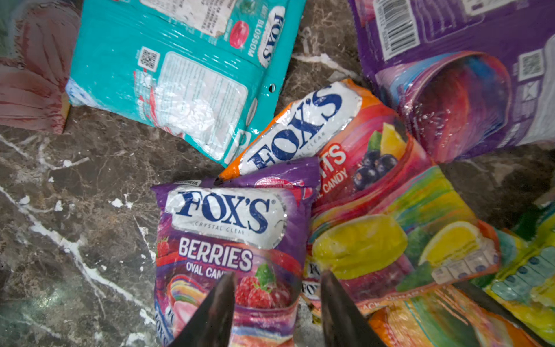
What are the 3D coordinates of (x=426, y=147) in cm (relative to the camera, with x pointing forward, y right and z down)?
(11.6, 8.9, -1.4)

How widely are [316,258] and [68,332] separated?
25.0 centimetres

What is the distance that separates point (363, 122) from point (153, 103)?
0.467 feet

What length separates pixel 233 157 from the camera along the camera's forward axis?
6.20 inches

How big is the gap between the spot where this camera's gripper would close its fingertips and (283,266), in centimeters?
2.1

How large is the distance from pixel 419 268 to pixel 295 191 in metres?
0.076

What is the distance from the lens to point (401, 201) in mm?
102

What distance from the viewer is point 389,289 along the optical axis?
0.367 feet

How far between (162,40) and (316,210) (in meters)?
0.147

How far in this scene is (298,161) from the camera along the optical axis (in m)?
0.124

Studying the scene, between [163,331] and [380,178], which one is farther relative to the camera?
[163,331]

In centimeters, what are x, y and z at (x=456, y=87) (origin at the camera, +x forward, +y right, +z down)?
(10.6, 9.9, -4.4)

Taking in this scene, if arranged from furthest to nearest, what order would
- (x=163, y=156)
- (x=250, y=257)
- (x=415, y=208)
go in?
(x=163, y=156) → (x=250, y=257) → (x=415, y=208)

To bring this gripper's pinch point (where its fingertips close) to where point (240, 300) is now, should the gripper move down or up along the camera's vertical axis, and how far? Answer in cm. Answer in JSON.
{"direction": "down", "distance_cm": 2.1}

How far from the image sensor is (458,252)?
3.89 inches

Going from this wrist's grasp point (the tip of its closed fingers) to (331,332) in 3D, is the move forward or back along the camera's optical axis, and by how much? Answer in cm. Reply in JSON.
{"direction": "back", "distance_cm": 2.1}

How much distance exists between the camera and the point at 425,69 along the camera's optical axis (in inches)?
4.32

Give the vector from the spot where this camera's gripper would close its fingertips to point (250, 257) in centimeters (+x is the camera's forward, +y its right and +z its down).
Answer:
(2.7, -1.7, -0.1)

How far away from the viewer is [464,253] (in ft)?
0.323

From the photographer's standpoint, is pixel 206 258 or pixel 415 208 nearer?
pixel 415 208

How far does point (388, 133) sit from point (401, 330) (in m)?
0.123

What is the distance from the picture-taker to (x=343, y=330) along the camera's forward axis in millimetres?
62

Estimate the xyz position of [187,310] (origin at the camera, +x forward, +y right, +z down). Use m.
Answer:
(0.128, -0.059, 0.085)

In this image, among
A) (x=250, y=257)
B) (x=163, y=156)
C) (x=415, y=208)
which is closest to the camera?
(x=415, y=208)

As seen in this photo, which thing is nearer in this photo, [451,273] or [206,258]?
[451,273]

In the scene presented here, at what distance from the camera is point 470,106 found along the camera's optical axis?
0.107 metres

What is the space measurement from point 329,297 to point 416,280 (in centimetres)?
6.3
